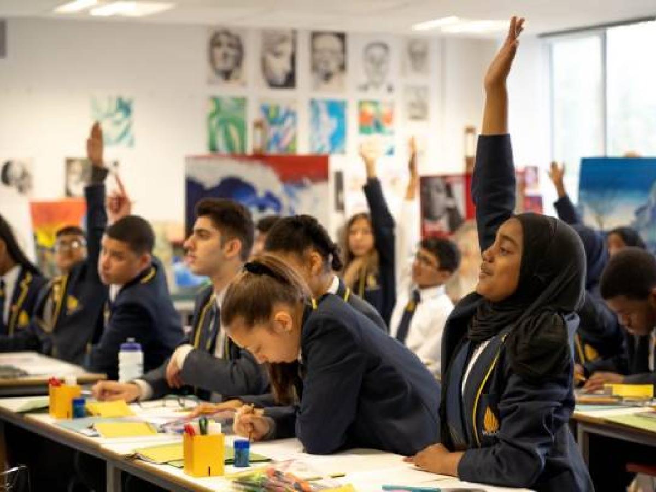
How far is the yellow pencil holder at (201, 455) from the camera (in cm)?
368.0
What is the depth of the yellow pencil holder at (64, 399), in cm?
489.1
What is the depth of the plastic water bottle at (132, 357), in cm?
566.4
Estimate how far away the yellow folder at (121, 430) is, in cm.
448.4
